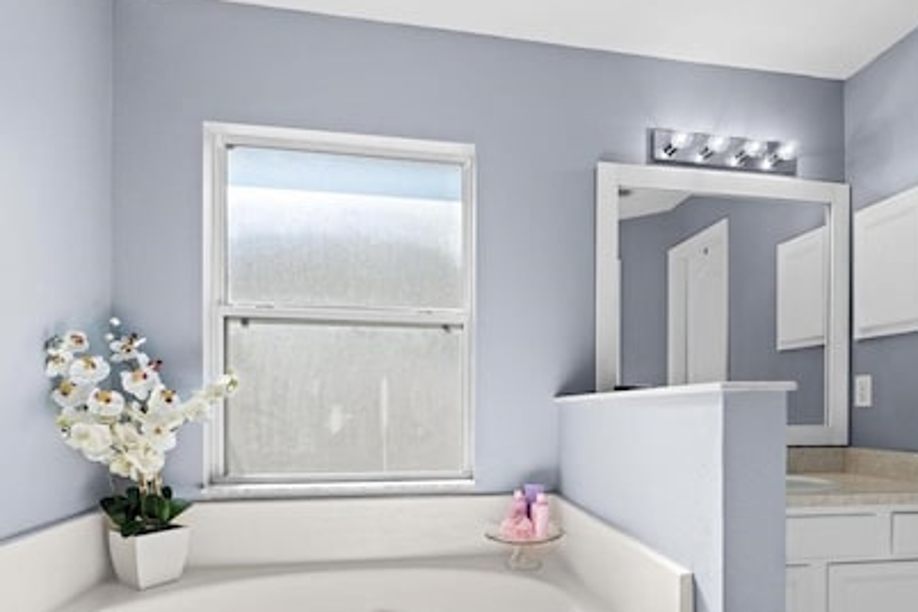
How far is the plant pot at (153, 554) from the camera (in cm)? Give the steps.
Endpoints: (108, 556), (188, 556)
True span ≈ 21.9 cm
Span in pixels = 188 - 108 = 80 px
Focal length ≈ 660 px
Distance = focal length · true span / span in pixels = 660 · 21.9 / 80 = 180.7 cm
